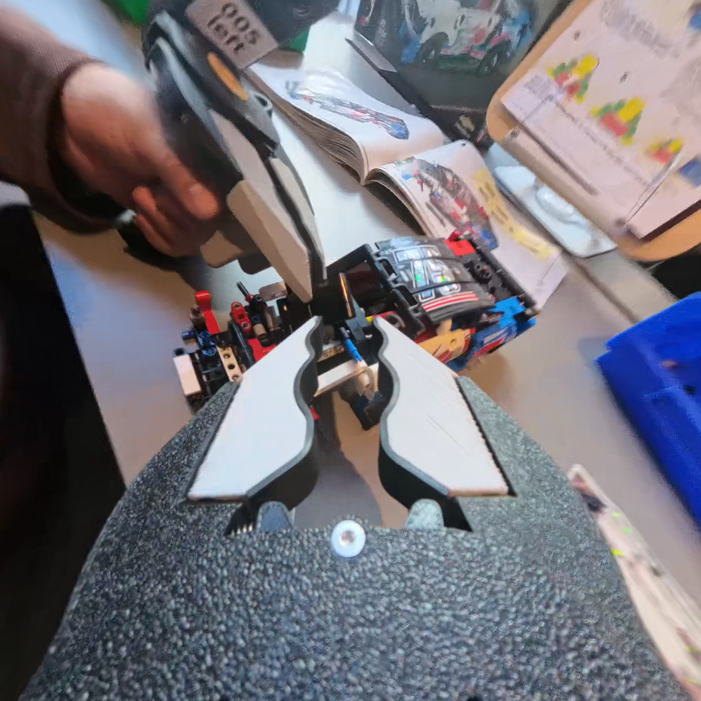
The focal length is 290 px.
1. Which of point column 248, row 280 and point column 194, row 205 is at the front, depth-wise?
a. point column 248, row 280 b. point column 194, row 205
b. point column 194, row 205
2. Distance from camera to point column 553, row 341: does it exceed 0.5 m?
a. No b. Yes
a. No
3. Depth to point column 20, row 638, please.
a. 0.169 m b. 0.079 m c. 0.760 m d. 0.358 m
a. 0.169 m
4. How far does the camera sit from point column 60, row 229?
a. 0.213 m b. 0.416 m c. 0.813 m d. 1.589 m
a. 0.213 m
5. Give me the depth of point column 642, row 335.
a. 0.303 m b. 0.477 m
a. 0.303 m
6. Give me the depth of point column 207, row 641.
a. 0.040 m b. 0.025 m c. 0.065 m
a. 0.040 m
